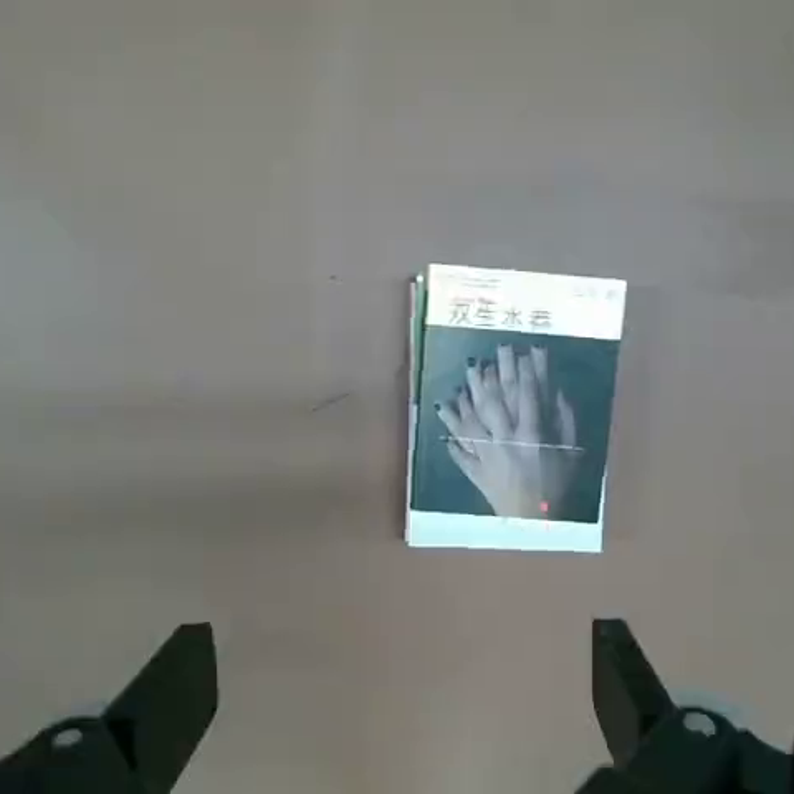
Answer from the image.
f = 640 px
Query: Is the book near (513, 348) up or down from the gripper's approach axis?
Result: Up.
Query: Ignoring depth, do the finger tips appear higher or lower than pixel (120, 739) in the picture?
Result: Higher.
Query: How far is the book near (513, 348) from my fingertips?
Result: 400 mm.
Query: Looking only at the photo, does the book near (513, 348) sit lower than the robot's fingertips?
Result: No.
